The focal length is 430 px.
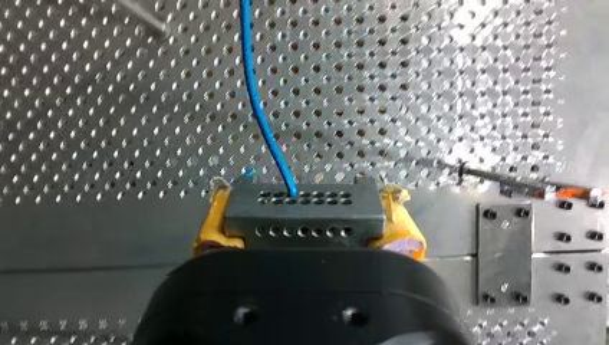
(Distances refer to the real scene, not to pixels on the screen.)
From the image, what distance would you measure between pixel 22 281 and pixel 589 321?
0.554 m

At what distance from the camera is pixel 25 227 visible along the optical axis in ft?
1.373

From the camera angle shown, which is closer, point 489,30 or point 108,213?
point 489,30

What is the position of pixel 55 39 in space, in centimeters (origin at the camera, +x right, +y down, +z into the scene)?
(-22.8, -12.7, 39.8)

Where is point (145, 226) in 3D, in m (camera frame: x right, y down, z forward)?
(-0.152, 0.047, 0.416)

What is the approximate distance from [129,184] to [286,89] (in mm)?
175

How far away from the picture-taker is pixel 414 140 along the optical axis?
1.316ft

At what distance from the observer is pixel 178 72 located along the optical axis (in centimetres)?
39.9

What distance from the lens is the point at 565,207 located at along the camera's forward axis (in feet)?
1.318

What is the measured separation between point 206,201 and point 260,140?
0.260 ft

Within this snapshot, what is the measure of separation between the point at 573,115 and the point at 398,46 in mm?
173

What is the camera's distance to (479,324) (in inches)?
16.42

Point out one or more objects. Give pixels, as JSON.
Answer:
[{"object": "connector", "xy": [299, 216]}]

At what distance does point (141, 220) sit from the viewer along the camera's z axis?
0.415 m

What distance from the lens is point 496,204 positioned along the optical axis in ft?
1.315

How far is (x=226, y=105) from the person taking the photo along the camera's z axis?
0.401 meters
